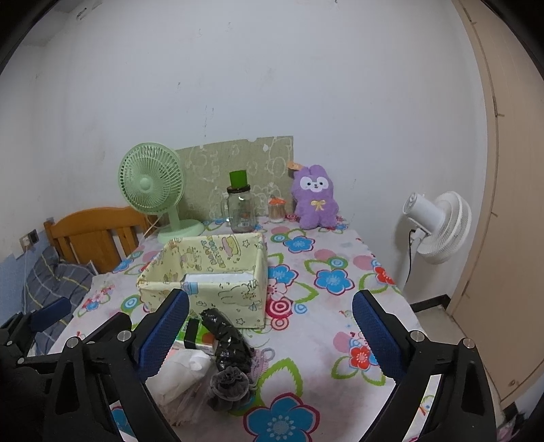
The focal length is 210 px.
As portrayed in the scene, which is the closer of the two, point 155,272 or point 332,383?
point 332,383

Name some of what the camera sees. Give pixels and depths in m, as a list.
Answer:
- floral tablecloth [326, 282]: 0.397 m
- black bag [225, 340]: 0.235 m
- box [211, 275]: 0.416 m

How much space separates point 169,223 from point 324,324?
71.1cm

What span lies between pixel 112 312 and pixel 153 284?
0.667 feet

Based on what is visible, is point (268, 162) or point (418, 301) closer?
point (268, 162)

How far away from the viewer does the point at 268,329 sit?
304mm

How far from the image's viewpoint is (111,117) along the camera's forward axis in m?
0.58

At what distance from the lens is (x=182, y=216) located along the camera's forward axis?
77.2 cm

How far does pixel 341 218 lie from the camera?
69.0 cm

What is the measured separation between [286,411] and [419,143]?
3.113 ft

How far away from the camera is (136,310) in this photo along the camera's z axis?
13.55 inches

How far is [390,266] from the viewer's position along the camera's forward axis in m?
0.88

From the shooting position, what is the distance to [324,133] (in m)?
0.65

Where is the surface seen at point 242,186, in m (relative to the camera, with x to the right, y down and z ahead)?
(-0.082, -0.135, 0.598)

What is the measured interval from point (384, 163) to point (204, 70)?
0.75 metres

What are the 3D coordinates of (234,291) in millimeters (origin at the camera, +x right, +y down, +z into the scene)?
(-48, 78, 267)

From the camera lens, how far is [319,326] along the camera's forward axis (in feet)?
0.98

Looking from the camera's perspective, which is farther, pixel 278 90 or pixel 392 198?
pixel 392 198
